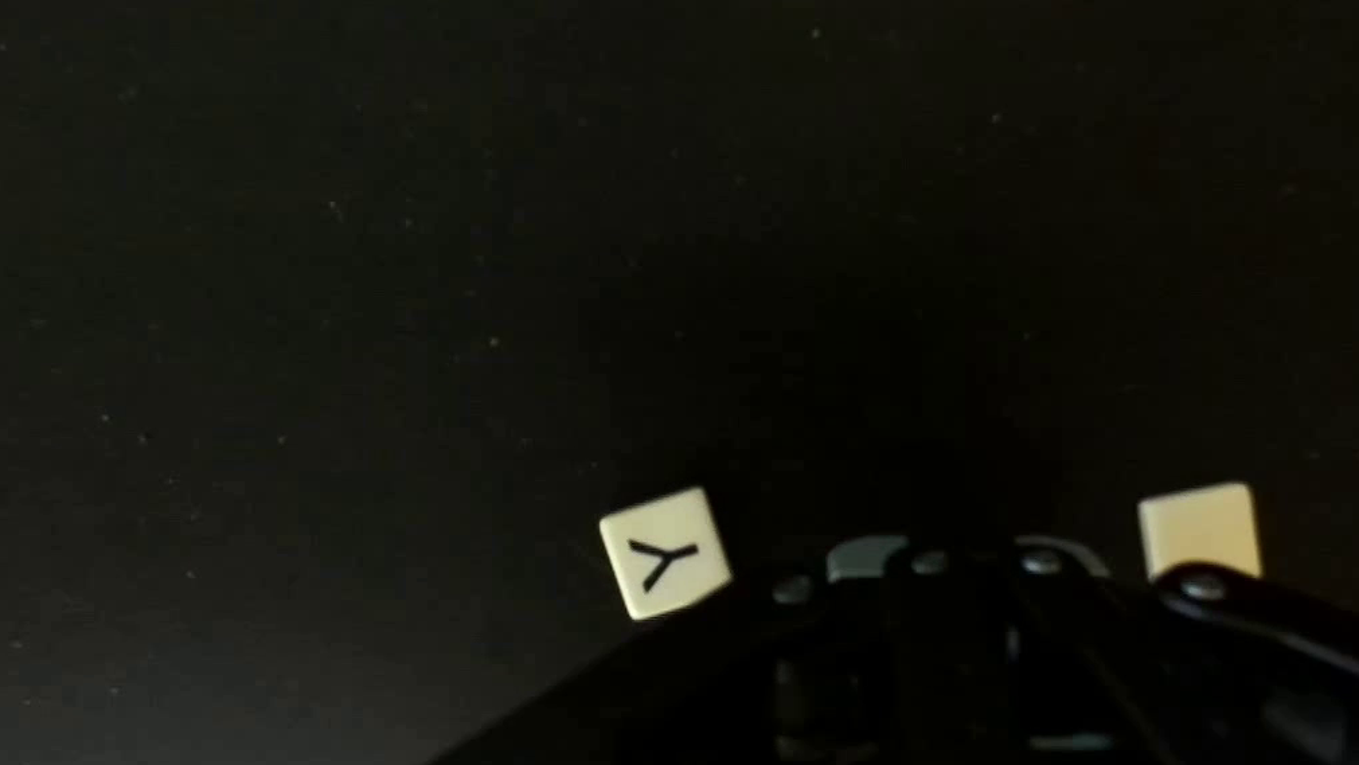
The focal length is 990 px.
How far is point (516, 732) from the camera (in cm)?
9.5
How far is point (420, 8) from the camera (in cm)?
16.1
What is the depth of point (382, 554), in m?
0.171
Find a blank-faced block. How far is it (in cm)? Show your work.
Pixel: (1201, 531)
Edges: (1143, 543), (1257, 527)
Span in the image = sqrt((1257 - 1143)**2 + (543 - 527)**2) = 115 px
Real span ~ 2.1 cm
Depth = focal length * real span / span in the image = 990 * 2.1 / 115 = 18.1 cm
